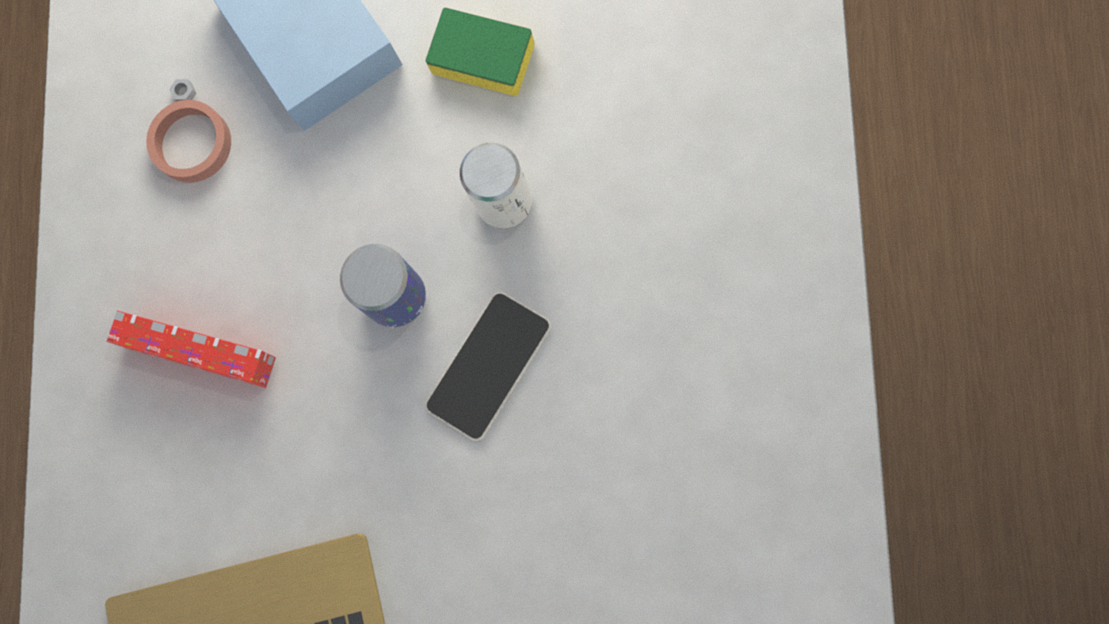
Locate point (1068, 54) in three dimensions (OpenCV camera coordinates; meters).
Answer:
(0.950, -0.476, 2.282)

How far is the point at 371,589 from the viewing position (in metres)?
1.36

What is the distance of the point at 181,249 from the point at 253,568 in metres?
0.39

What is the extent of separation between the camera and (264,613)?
136.6 centimetres

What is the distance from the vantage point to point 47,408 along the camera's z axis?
1446 millimetres

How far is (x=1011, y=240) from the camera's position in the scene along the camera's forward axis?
7.311ft

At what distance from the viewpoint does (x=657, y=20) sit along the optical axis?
1.46 metres

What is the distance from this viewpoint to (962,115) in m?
2.28

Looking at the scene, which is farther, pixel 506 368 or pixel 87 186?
pixel 87 186

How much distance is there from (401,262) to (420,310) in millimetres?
105

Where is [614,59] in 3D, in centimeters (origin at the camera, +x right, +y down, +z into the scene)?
(7.1, -29.8, 146.0)

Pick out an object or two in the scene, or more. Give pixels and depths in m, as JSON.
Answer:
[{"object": "phone", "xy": [488, 366], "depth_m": 1.397}, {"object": "nut", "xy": [181, 85], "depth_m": 1.499}]

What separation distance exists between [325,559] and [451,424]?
0.20m

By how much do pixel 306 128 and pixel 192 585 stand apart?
1.787 feet

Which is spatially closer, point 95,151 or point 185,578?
point 185,578

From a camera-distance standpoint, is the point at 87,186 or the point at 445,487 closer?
the point at 445,487

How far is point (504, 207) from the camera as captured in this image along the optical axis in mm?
1349

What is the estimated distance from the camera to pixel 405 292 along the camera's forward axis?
52.43 inches
